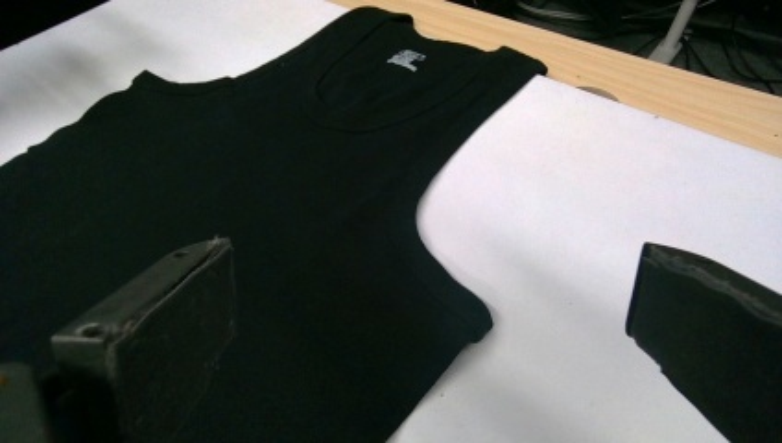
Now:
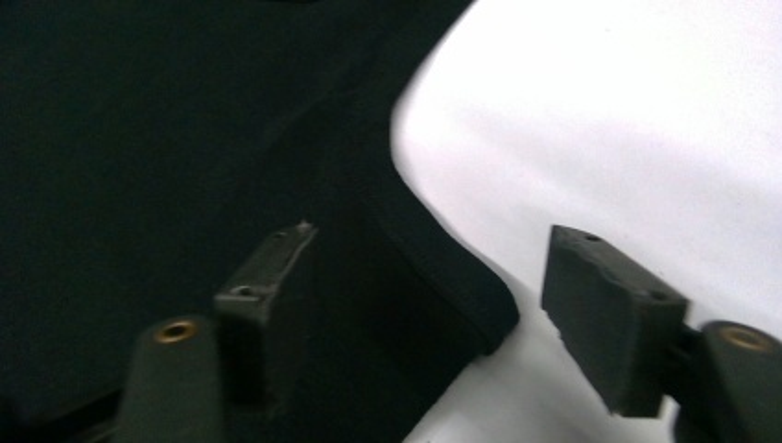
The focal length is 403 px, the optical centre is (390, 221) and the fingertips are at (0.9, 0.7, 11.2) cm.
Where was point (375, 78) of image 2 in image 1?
[406, 185]
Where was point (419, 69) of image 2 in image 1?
[432, 181]
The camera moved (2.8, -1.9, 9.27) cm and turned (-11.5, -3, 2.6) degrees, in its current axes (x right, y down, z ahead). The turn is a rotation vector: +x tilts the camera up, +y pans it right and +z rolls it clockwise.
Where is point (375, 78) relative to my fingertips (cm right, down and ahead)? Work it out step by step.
In image 1: (406, 185)
Lens distortion: small
Corrected for the turn = (406, 185) rotated by (11.5, 3, -2.6) degrees = (425, 99)
Disparity in x = 425 - 375 = 50 px
Pixels from centre = 425 - 390 = 35 px
Depth = (focal length × move right - pixels from centre × move ahead) / disparity = (403 × 2.8 - 35 × 9.27) / 50 = (1128.4 - 324.45) / 50 = 803.95 / 50 = 16.1 cm
Right of the camera = (x - centre x) × depth / focal length = (375 - 390) × 16.1 / 403 = -0.6 cm
Down from the camera = (y - centre y) × depth / focal length = (78 - 221) × 16.1 / 403 = -5.7 cm
Offset = (right, down, depth) - fingertips = (-0.6, -5.7, 16.1) - (0.9, 0.7, 11.2) = (-1.5, -6.4, 4.9) cm
Would closing now pinch that exact spot? no
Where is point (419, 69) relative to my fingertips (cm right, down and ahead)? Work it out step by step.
In image 1: (432, 181)
Lens distortion: small
Corrected for the turn = (432, 181) rotated by (11.5, 3, -2.6) degrees = (452, 93)
Disparity in x = 452 - 419 = 33 px
Pixels from centre = 452 - 390 = 62 px
Depth = (focal length × move right - pixels from centre × move ahead) / disparity = (403 × 2.8 - 62 × 9.27) / 33 = (1128.4 - 574.74) / 33 = 553.66 / 33 = 16.8 cm
Right of the camera = (x - centre x) × depth / focal length = (419 - 390) × 16.8 / 403 = 1.2 cm
Down from the camera = (y - centre y) × depth / focal length = (69 - 221) × 16.8 / 403 = -6.3 cm
Offset = (right, down, depth) - fingertips = (1.2, -6.3, 16.8) - (0.9, 0.7, 11.2) = (0.3, -7.0, 5.6) cm
Would closing now pinch that exact spot? no
